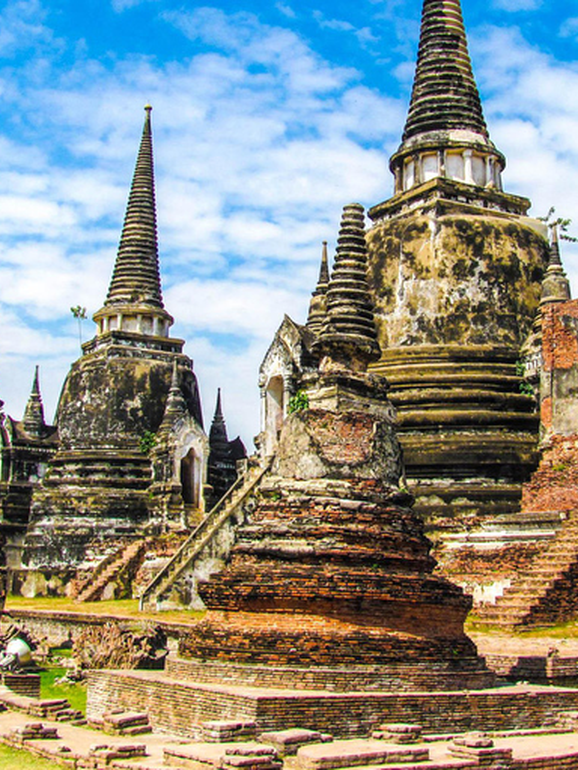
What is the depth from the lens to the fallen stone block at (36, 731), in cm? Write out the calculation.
Edge pixels: (14, 732), (57, 730)
Actual span parallel to the image plane ≈ 37.2 cm
Span in the image = √((57 − 14)² + (732 − 730)²) = 43 px
Focal length ≈ 1130 px
Distance = focal length × actual span ÷ span in the image = 1130 × 37.2 ÷ 43 = 977.6 cm
